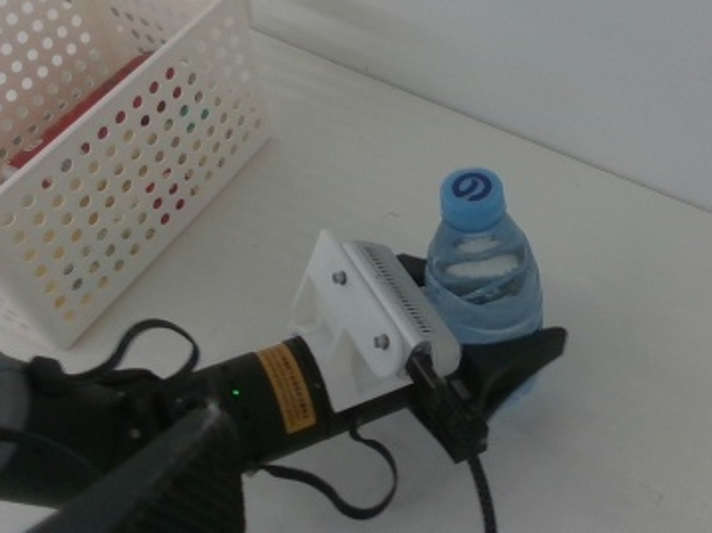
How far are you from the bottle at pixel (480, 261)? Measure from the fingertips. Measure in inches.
13.0 inches.
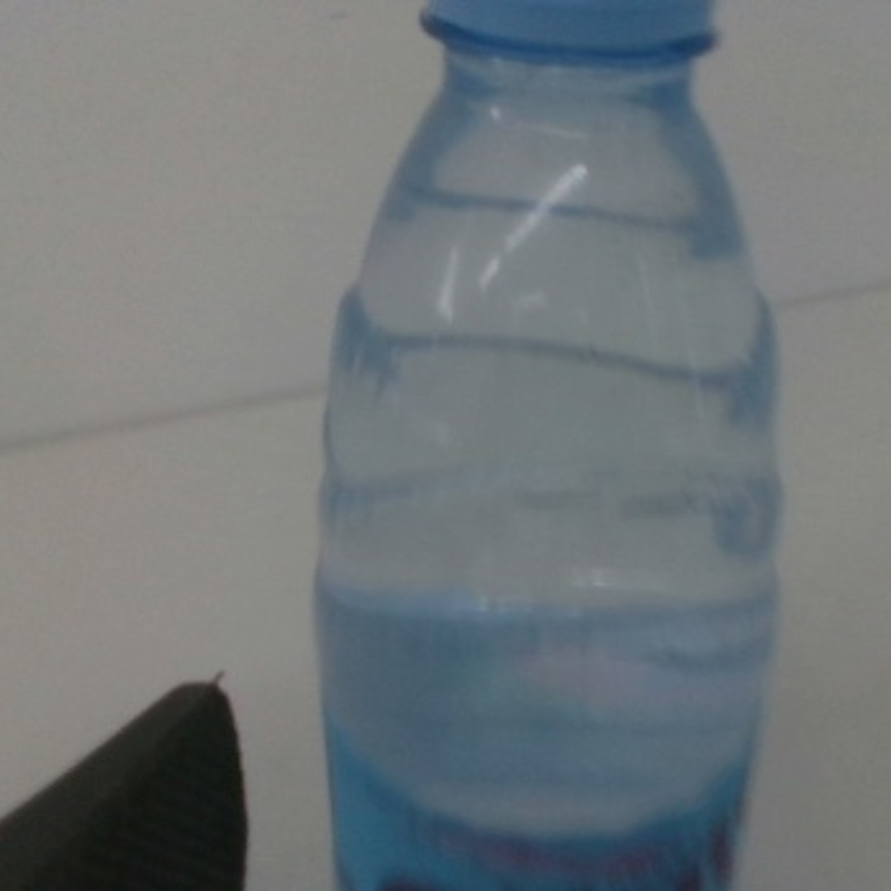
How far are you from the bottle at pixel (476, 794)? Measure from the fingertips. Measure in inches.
5.3 inches.
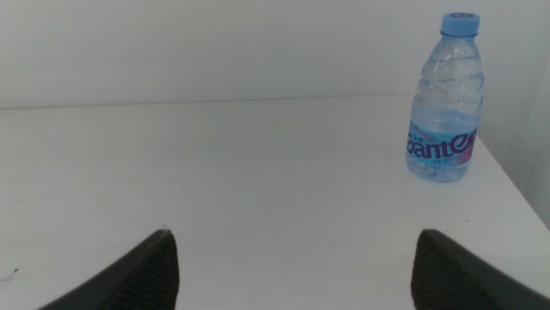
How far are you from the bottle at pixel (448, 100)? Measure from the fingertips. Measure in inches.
11.9 inches.
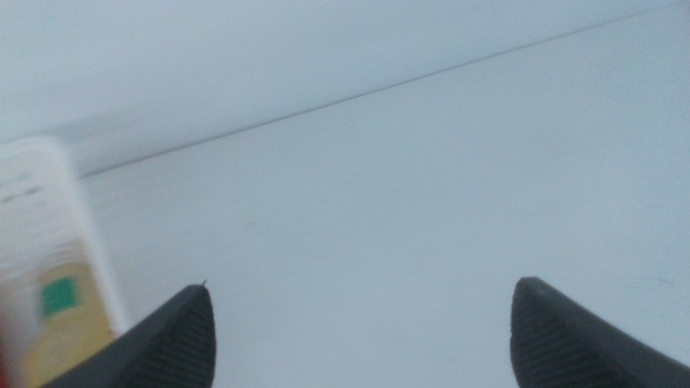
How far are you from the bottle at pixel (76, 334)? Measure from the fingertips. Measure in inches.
12.9 inches.
